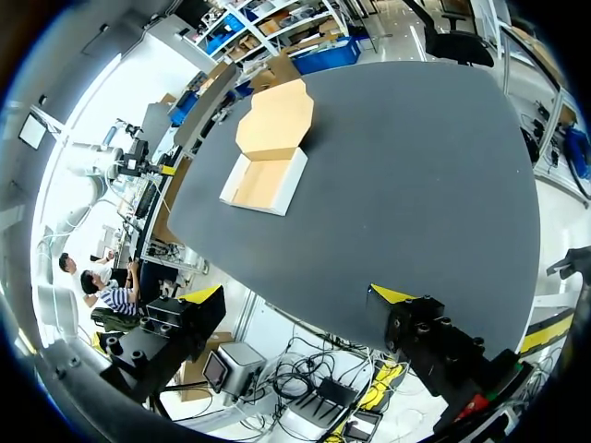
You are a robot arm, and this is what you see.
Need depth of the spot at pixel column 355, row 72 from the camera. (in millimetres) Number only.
441
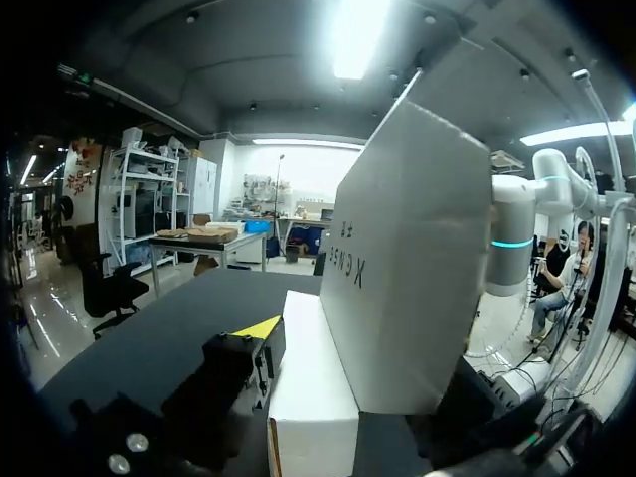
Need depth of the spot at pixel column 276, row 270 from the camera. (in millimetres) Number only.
3262
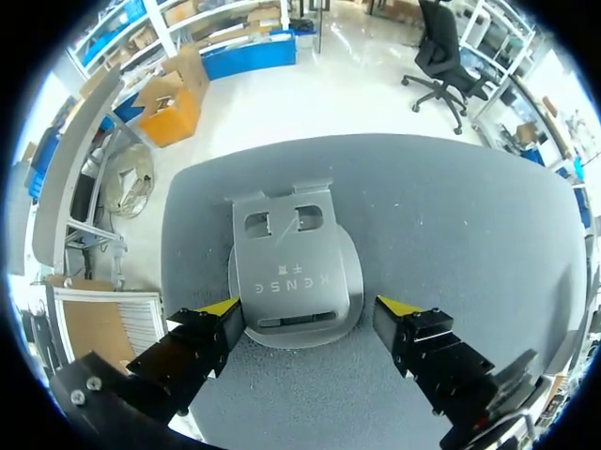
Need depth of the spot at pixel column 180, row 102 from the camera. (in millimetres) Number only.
861
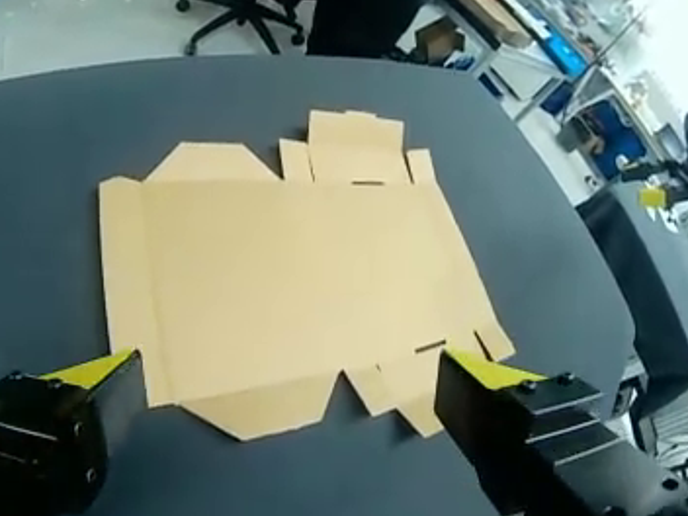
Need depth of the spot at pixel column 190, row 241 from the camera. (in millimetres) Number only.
322
